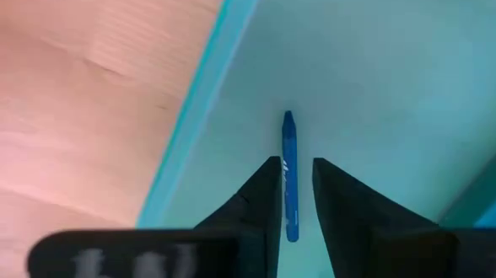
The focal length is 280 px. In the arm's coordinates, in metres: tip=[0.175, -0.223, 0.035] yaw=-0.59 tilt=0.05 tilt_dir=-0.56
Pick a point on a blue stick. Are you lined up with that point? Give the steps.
Blue stick: at (289, 127)
Where the gripper would land: (284, 127)
Offset right in the picture ~ 0.004 m
Offset up in the picture ~ 0.000 m
Picture right, in the arm's axes = (cos(yaw), sin(yaw)) = (cos(-0.59), sin(-0.59)) = (0.831, -0.556)
Picture up, in the arm's axes = (-sin(yaw), cos(yaw)) = (0.556, 0.831)
Move = offset right * picture right + offset up * picture up = 0.004 * (0.831, -0.556) + 0.000 * (0.556, 0.831) = (0.003, -0.002) m
New position = tip + move = (0.175, -0.223) + (0.003, -0.002) = (0.178, -0.225) m
Length of the move = sqrt(0.003**2 + (-0.002)**2) = 0.004 m
Lined up (within 0.02 m)? 0.004 < 0.02, so yes
